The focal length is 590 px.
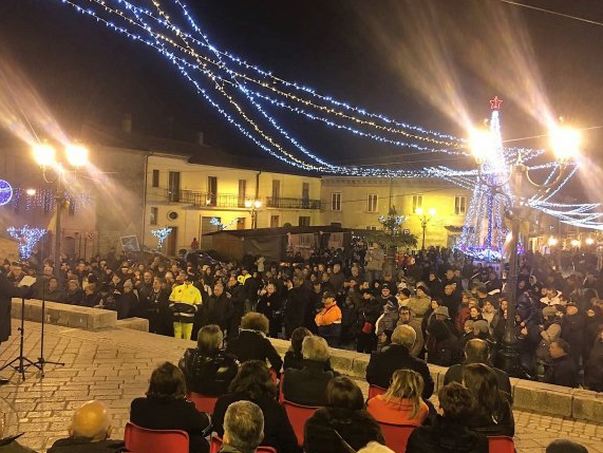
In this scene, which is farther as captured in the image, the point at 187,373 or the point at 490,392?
the point at 187,373

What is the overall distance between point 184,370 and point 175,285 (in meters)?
5.91

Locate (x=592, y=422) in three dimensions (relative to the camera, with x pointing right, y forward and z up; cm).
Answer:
(336, 683, -227)

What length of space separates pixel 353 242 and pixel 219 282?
81.7ft

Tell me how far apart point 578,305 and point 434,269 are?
10.1m

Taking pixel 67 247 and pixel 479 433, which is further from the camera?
pixel 67 247

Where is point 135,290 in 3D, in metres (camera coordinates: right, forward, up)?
(-3.60, 12.60, -1.40)

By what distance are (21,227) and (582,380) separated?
29580mm

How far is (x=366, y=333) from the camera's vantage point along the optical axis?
10630 millimetres

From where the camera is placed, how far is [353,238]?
36875mm

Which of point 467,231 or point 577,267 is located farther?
point 467,231

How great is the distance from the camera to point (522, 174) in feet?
29.8

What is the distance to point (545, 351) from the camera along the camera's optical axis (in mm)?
8836

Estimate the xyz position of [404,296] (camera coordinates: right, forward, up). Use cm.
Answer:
(181, 1028, -122)

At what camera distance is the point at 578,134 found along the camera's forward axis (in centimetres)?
799

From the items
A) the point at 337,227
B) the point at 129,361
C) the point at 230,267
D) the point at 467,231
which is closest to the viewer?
the point at 129,361

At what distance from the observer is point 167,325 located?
433 inches

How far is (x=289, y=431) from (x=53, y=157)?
387 inches

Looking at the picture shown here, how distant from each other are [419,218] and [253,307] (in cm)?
3164

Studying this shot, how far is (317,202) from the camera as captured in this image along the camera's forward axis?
4769 centimetres

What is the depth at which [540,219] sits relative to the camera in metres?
43.9

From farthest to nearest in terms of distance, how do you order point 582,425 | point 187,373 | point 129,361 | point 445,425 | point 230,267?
point 230,267, point 129,361, point 582,425, point 187,373, point 445,425

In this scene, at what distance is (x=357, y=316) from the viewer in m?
11.2
